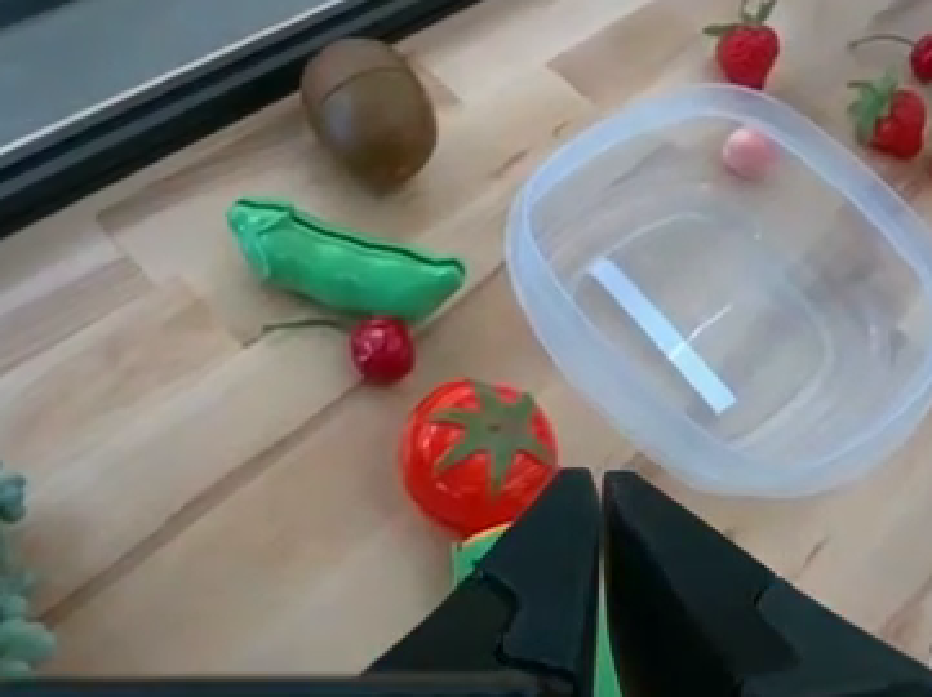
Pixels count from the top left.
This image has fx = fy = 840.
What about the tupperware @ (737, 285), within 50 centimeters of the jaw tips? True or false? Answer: true
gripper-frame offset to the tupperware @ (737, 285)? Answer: right 8.5 centimeters, down 4.2 centimeters, forward 27.1 centimeters
